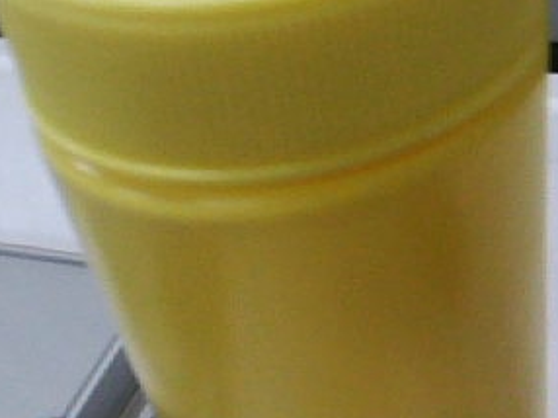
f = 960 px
From where the camera stands, is the point at x=182, y=370 or the point at x=317, y=77 closer?
[a] the point at x=317, y=77
[b] the point at x=182, y=370
[a]
How far back from the lens is the bottle near x=305, y=170?
[a] 4.9 centimeters
[b] 6.8 centimeters
[c] 13.4 centimeters
[d] 9.5 centimeters
[d]
how far the bottle near x=305, y=170 from the point at x=63, y=227
[a] 24.9 centimeters
[b] 16.1 centimeters
[a]
Is the camera more than 8 centimeters away from the point at x=369, y=233?
[a] No
[b] Yes
[b]
How far into the scene is the point at x=441, y=26, counting from the camera?
[a] 9.1 centimeters
[b] 5.4 centimeters
[a]
